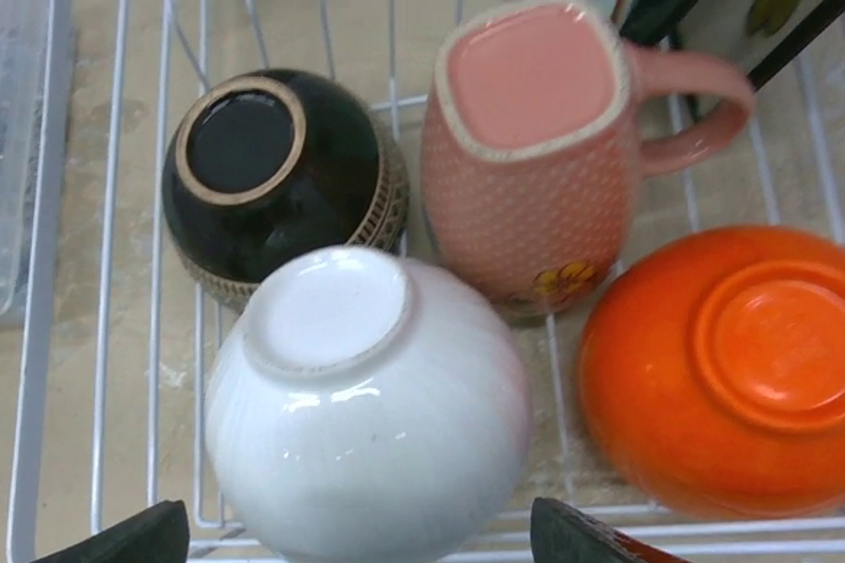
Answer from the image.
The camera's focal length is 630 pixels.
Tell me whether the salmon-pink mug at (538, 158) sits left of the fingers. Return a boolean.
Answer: False
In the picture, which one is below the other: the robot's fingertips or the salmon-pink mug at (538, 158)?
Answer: The robot's fingertips
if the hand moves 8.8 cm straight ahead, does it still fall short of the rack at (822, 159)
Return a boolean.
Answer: True
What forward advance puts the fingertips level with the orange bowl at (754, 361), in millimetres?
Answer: 49
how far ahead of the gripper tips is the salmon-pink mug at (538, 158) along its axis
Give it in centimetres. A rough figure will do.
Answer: 8
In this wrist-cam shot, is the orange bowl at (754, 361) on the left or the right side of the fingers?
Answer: right
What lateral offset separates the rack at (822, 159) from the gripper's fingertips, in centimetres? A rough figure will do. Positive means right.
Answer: +20
